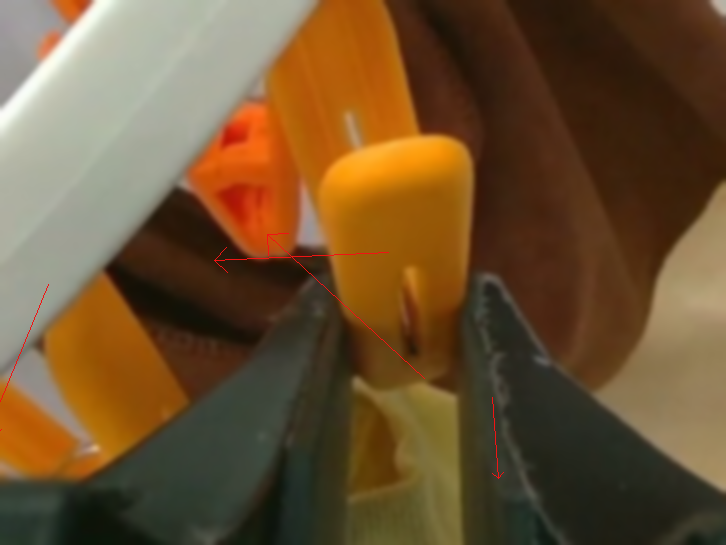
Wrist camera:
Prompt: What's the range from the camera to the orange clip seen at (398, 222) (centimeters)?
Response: Roughly 12.1 cm

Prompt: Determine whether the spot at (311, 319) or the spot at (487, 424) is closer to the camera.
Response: The spot at (487, 424)

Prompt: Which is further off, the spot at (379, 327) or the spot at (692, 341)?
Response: The spot at (692, 341)

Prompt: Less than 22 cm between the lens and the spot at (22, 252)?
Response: Yep

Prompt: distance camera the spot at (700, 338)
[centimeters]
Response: Roughly 57.4 cm

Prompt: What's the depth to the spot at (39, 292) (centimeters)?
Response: Roughly 9.3 cm

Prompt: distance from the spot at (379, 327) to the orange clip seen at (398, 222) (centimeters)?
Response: Roughly 1.7 cm

